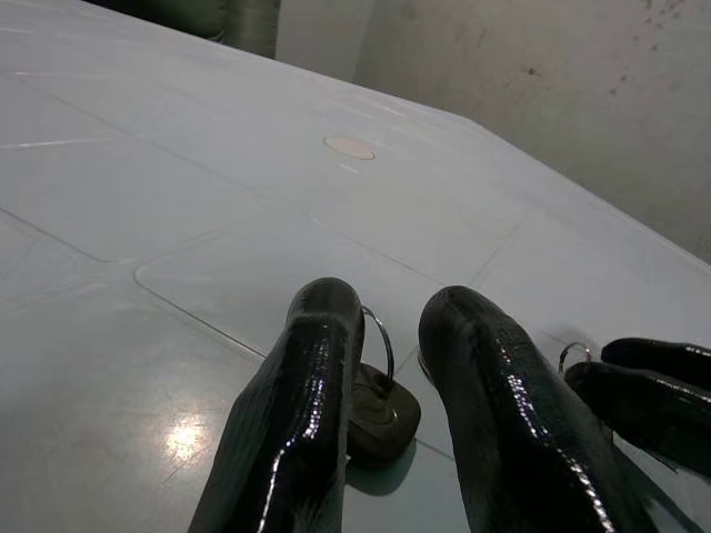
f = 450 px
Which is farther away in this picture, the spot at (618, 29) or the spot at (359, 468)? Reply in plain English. Of the pair the spot at (618, 29) and the spot at (359, 468), the one farther out is the spot at (618, 29).
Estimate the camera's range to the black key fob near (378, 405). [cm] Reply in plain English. From the lens, the black key fob near (378, 405) is about 14.4 cm away.
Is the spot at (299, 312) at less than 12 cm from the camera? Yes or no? Yes.
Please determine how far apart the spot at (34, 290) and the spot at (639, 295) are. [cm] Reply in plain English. The spot at (639, 295) lies at a distance from the spot at (34, 290) of about 35.8 cm.
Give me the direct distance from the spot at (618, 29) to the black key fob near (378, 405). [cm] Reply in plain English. The direct distance between the spot at (618, 29) and the black key fob near (378, 405) works out to 93.5 cm.
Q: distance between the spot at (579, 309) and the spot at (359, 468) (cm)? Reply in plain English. The distance separating the spot at (579, 309) and the spot at (359, 468) is roughly 19.7 cm.
